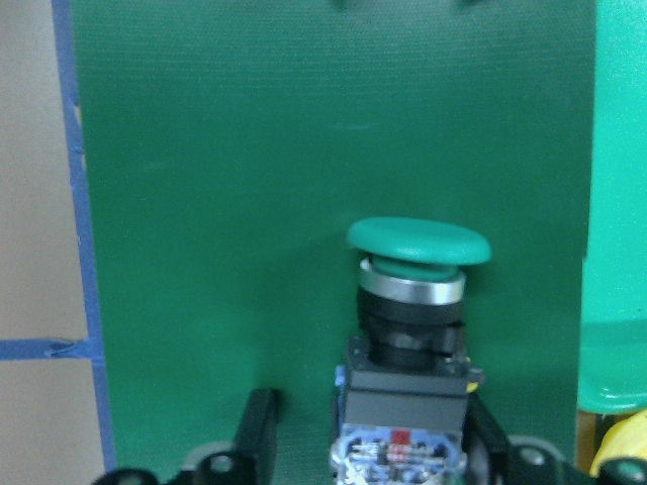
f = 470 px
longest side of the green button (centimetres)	4.2
